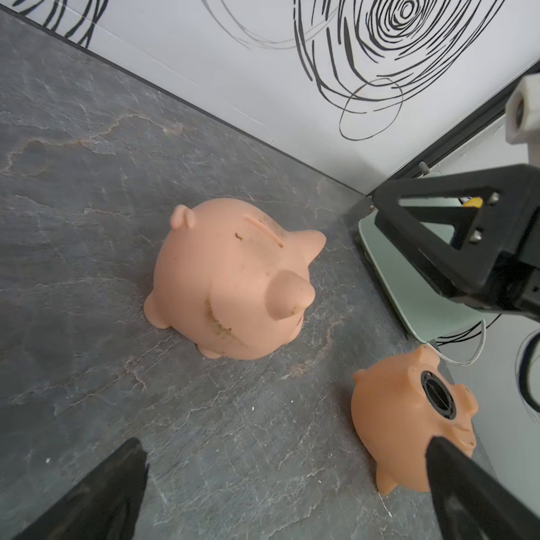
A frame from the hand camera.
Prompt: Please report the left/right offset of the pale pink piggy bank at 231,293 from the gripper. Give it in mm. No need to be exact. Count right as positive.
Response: -32

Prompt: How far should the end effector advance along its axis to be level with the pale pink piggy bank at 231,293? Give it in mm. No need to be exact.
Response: 96

